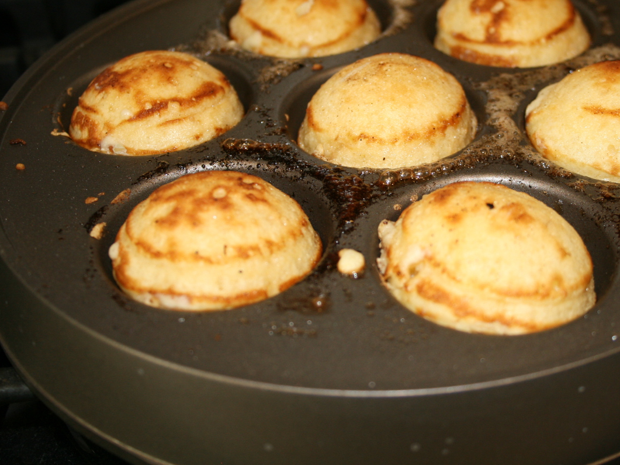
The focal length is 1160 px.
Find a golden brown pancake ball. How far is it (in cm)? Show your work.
Location: (487, 260)
Edge pixels: (382, 240), (592, 281)
Size in pixels = sqrt((592 - 382)^2 + (281 - 240)^2) = 214 px
Actual size ≈ 5.3 cm
Distance from the camera = focal length * actual size / size in pixels = 1160 * 5.3 / 214 = 28.7 cm
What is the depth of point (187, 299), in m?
0.284
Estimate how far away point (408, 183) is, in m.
0.321
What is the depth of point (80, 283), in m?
0.279
